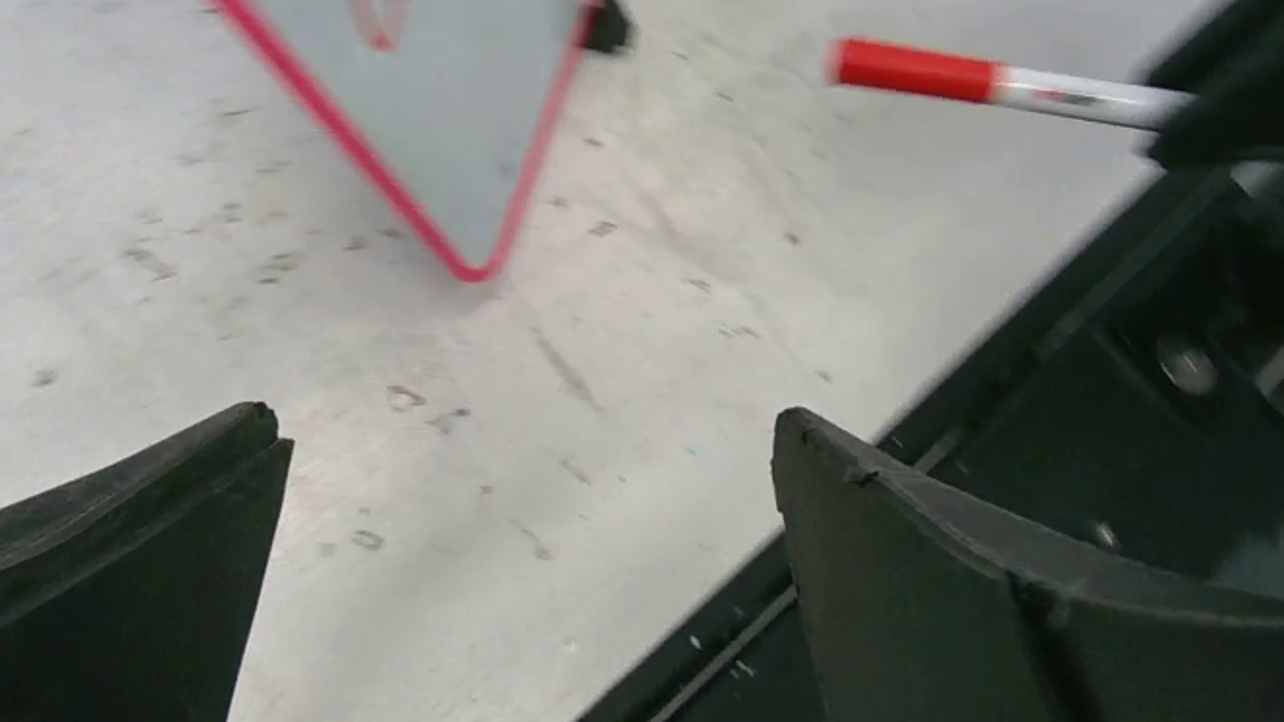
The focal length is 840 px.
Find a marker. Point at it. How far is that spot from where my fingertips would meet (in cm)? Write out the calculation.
Where the fingertips would meet: pixel (522, 422), depth ~ 14.9 cm
Marker: pixel (871, 64), depth ~ 20.9 cm
Forward = object depth - fingertip depth = 20.9 - 14.9 = 6.0 cm
Right of the fingertips ~ 8.6 cm
Down from the fingertips ~ -8.3 cm
Total distance = sqrt(forward**2 + right**2 + down**2) = sqrt(6.0**2 + 8.6**2 + (-8.3)**2) = 13.4 cm
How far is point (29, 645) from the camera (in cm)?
7.9
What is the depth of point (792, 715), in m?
0.349
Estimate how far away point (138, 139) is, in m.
0.365
